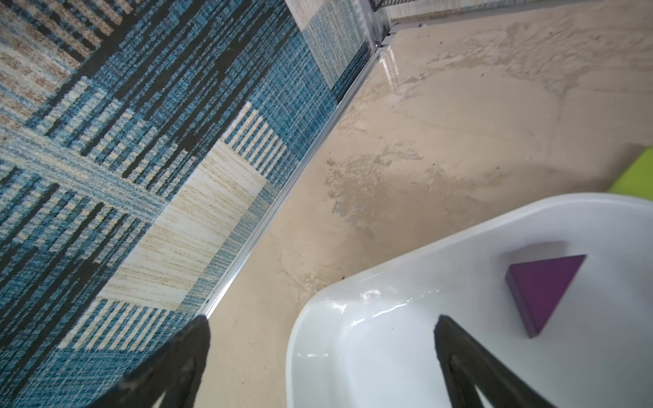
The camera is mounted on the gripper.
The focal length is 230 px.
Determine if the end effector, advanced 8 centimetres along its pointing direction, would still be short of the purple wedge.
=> Nope.
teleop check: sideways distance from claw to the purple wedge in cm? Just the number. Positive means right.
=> +14.2
